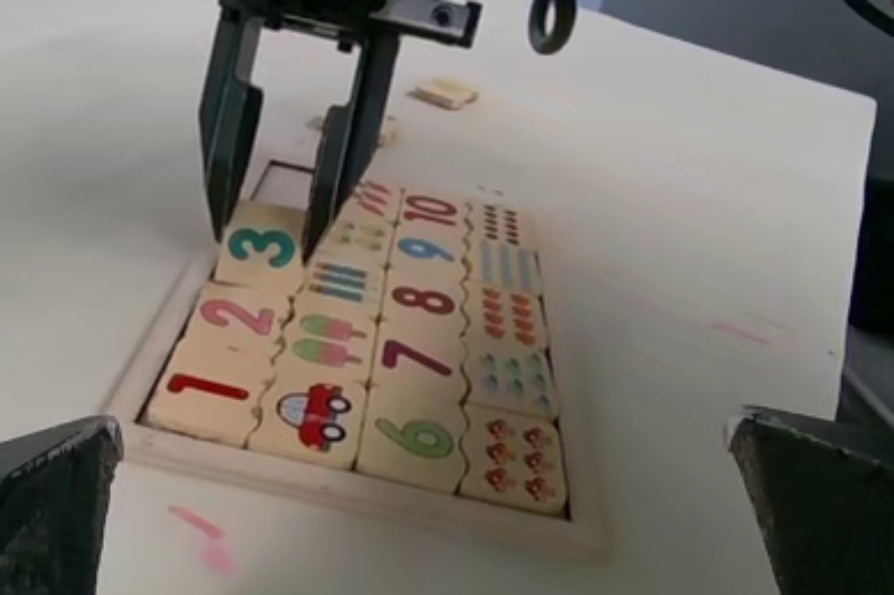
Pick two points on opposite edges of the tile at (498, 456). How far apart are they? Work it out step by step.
Physical span ≈ 2.8 cm
Edges: (463, 449), (564, 471)
Span in pixels = √((564 − 463)² + (471 − 449)²) = 103 px
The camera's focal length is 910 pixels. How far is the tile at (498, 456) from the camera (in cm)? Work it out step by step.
Distance from the camera = focal length × physical span / span in pixels = 910 × 2.8 / 103 = 24.7 cm
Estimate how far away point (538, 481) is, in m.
0.240
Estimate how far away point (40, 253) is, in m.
0.284
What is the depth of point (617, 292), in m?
0.344
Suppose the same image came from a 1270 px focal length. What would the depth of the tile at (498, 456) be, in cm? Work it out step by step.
Distance from the camera = focal length × physical span / span in pixels = 1270 × 2.8 / 103 = 34.5 cm
